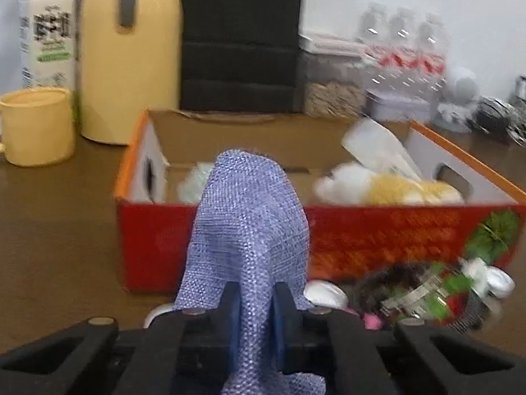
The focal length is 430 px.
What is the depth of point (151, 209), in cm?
25.4
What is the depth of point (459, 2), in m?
0.773
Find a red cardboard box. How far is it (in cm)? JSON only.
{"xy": [353, 241], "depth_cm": 29.0}
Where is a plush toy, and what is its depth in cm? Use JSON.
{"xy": [353, 184], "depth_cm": 38.1}
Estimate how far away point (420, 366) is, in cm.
7.5
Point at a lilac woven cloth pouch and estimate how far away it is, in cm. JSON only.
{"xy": [248, 239], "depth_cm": 13.8}
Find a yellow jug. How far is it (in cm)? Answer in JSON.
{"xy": [131, 6], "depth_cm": 46.2}
